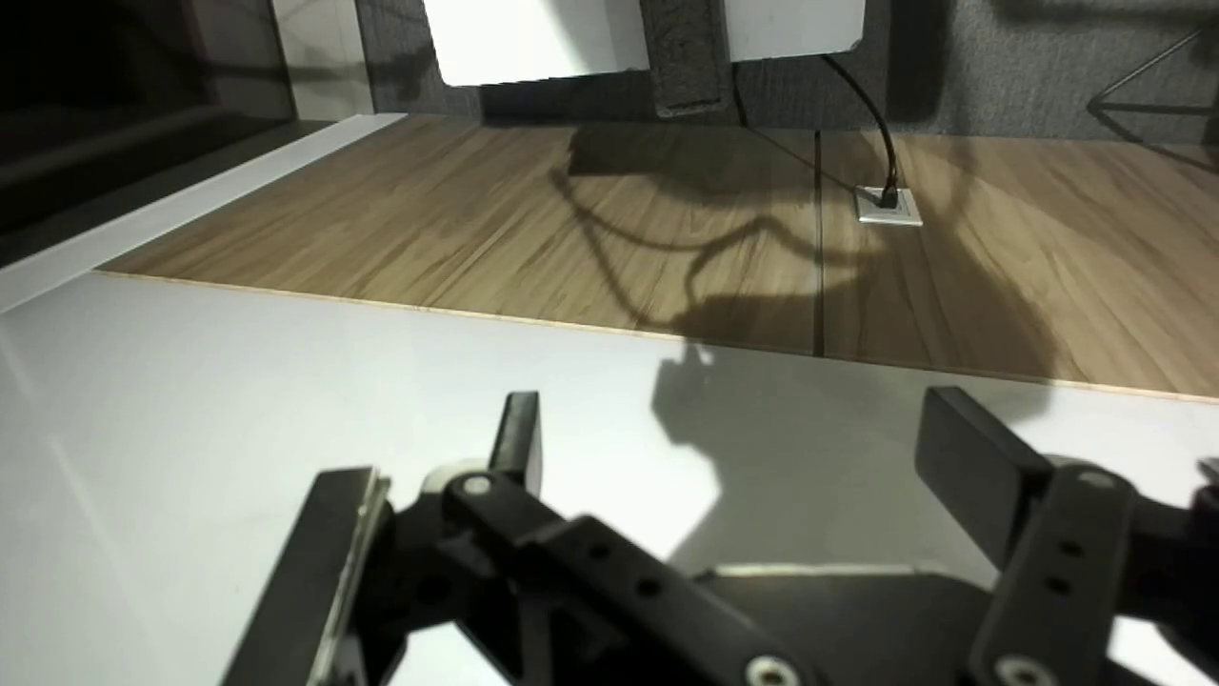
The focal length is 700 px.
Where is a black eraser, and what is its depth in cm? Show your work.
Pixel: (681, 57)
Opposite edges: (650, 64), (725, 54)
Span in pixels = sqrt((725 - 650)^2 + (64 - 54)^2) = 76 px
Real span ≈ 4.8 cm
Distance = focal length * real span / span in pixels = 700 * 4.8 / 76 = 44.2 cm
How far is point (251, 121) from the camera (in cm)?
156.6
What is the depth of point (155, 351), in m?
0.726
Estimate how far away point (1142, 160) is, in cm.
116.8
